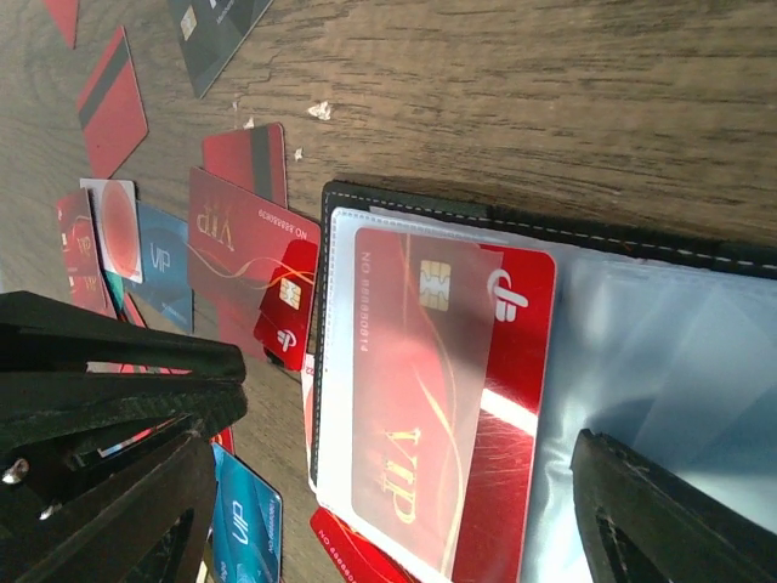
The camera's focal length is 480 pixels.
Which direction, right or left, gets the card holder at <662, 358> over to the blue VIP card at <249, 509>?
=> Left
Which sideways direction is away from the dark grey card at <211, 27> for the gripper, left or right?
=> Right
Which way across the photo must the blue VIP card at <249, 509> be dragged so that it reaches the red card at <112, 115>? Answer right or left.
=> Left
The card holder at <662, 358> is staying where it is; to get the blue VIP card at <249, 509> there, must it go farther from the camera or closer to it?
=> Closer
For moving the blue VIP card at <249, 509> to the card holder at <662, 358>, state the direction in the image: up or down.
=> Up
